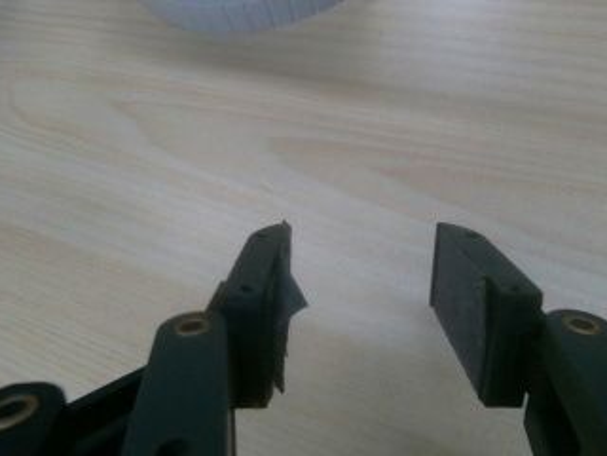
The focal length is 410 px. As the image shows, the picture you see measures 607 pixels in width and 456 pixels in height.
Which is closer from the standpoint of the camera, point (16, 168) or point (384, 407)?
point (384, 407)

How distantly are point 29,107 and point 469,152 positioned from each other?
213 mm

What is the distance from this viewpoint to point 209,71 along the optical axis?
195 mm

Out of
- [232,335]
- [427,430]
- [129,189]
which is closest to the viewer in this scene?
[232,335]

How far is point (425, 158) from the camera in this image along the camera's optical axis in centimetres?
15.2

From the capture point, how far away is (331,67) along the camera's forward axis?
0.179 m

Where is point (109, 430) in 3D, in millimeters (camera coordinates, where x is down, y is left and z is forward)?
(30, 29, 63)

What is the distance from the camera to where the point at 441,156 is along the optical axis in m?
0.150

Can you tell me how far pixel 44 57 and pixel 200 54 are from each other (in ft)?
0.308

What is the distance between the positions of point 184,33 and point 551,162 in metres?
0.178

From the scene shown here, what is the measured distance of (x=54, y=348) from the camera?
0.525 feet

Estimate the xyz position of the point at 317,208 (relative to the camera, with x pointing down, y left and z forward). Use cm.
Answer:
(-0.7, -0.6, 15.5)

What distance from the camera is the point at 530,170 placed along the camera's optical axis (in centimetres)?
14.0

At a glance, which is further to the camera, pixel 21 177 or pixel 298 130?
pixel 21 177

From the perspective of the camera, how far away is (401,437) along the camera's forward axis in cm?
12.0

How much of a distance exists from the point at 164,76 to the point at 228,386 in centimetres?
18.0

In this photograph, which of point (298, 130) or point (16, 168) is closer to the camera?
point (298, 130)

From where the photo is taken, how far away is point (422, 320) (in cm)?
13.1

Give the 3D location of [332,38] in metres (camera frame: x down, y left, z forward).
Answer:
(-0.085, -0.014, 0.184)

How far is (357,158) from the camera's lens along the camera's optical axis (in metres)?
0.159

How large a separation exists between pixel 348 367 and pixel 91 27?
22.3 cm

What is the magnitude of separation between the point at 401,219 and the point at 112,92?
0.154 meters

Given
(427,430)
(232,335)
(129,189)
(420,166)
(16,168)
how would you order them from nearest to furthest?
(232,335)
(427,430)
(420,166)
(129,189)
(16,168)
